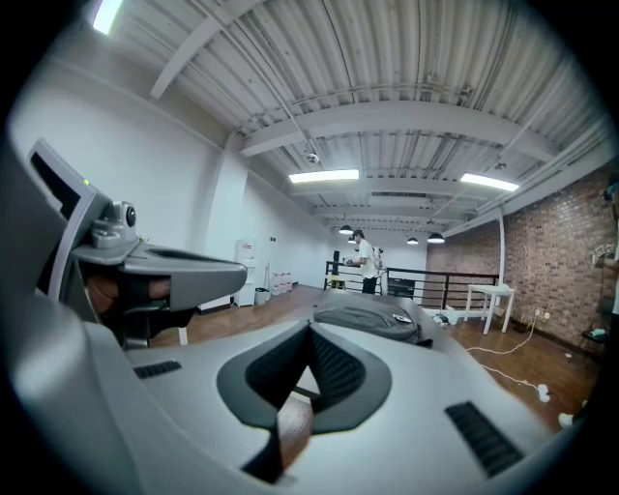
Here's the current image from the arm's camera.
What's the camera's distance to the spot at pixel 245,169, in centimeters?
229.9cm
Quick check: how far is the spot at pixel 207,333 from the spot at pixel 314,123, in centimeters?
304.2cm
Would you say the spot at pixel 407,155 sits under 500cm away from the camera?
yes
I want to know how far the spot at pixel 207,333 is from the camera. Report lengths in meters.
1.455m
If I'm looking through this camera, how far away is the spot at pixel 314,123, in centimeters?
155.5cm
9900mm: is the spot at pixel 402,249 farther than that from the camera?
no
